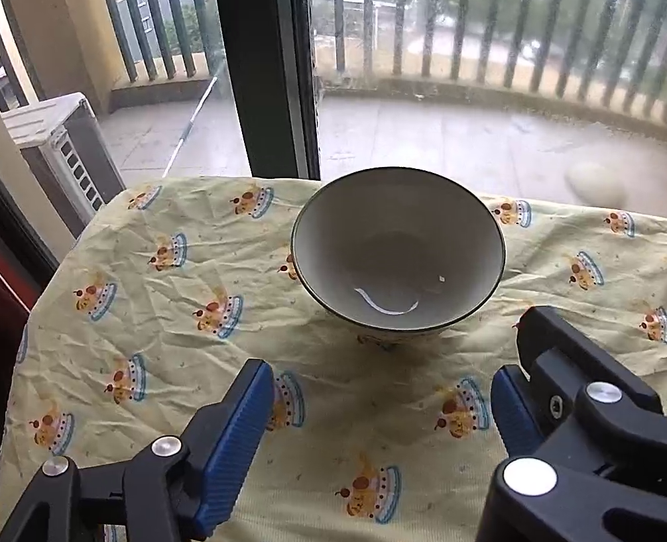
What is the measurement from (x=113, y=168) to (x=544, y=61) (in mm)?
1501

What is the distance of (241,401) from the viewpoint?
9.8cm

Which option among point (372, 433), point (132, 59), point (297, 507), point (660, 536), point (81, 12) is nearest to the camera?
point (660, 536)

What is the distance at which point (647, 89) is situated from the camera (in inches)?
15.19

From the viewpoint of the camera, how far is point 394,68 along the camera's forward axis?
46.1cm

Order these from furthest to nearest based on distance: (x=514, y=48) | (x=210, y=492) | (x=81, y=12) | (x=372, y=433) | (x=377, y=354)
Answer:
(x=81, y=12) → (x=514, y=48) → (x=377, y=354) → (x=372, y=433) → (x=210, y=492)

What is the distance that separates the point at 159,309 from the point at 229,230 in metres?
0.090

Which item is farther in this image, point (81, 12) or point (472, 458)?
point (81, 12)

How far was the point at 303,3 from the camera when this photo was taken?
398 millimetres

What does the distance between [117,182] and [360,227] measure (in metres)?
1.479

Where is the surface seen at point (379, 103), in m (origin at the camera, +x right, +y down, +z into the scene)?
(0.057, -0.221, 0.503)

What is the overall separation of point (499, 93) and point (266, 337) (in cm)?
41.9

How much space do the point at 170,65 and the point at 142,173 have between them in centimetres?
80.3

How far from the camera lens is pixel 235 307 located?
296 millimetres

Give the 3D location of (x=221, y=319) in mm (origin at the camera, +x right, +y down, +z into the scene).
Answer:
(-82, 36, 290)

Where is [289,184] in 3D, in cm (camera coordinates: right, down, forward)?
(-4.2, -7.9, 37.1)

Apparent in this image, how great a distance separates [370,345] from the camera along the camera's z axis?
0.894ft

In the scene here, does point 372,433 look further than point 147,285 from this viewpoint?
No

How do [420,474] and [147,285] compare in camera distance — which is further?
[147,285]

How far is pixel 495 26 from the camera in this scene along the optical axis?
388 mm

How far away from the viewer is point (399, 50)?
439mm

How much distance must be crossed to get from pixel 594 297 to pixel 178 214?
1.207 feet

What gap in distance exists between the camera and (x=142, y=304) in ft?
0.984
